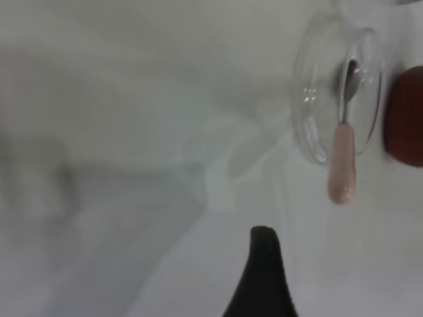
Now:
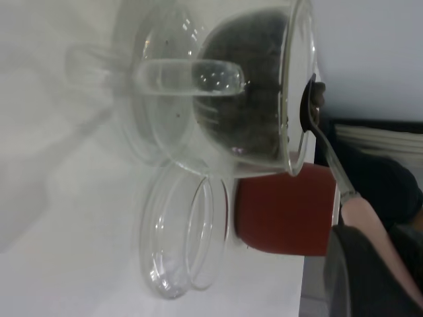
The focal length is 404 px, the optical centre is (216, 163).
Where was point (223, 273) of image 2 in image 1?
[370, 180]
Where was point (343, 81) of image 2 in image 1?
out of view
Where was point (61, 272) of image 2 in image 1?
[242, 69]
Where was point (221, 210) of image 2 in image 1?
[373, 108]
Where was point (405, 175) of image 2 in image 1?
out of view
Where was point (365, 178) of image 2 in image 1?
out of view
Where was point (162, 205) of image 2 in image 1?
[322, 63]
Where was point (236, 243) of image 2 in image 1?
[385, 156]
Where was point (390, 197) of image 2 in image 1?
out of view
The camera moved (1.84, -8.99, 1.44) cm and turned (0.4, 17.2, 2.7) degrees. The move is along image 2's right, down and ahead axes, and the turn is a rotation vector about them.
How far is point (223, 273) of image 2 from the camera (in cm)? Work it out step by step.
In image 1: (370, 180)
Lens distortion: small
Corrected for the turn = (370, 180) rotated by (-0.4, -17.2, -2.7) degrees = (243, 178)
Parallax in y = 178 - 273 = -95 px
Pixels from centre = 178 - 163 = 15 px
Depth = (focal length × move down - pixels from centre × move ahead) / parallax = (404 × (-8.99) - 15 × 1.44) / (-95) = (-3631.96 - 21.6) / (-95) = -3653.56 / (-95) = 38.5 cm
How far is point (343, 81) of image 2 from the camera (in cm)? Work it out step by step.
In image 1: out of view, so can't triangulate
Estimated depth ≈ 105.8 cm
